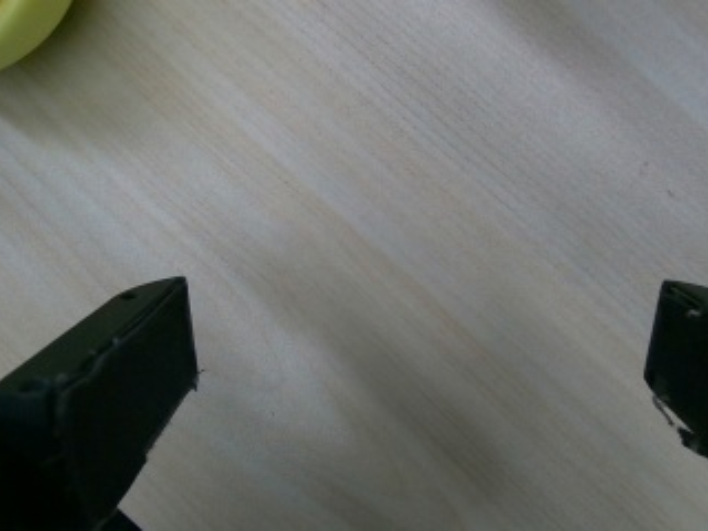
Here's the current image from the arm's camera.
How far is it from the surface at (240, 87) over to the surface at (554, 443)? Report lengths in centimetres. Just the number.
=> 13
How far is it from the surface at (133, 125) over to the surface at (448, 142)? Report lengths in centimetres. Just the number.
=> 9
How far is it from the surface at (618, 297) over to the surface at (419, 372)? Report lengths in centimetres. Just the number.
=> 6
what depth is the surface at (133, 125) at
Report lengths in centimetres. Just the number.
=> 14
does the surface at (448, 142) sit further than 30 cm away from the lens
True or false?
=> false
